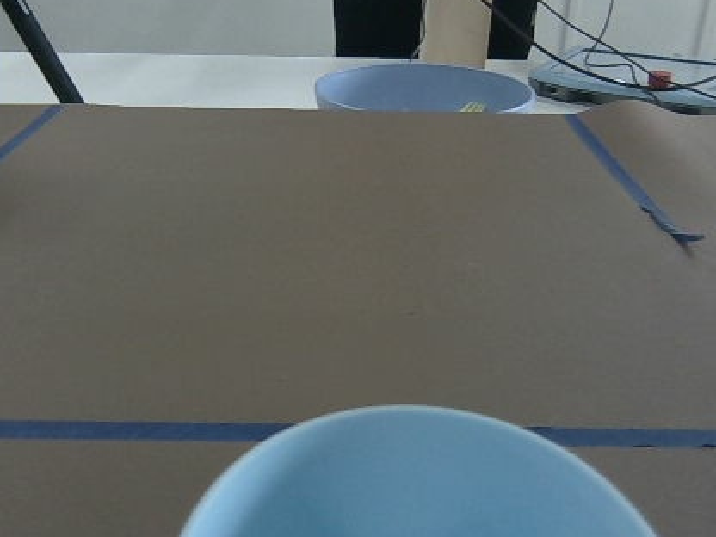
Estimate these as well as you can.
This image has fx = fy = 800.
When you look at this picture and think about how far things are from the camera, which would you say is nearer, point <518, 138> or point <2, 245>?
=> point <2, 245>
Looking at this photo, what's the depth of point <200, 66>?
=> 120.3 cm
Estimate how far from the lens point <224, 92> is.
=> 107.2 cm
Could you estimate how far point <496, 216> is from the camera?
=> 44.6 cm
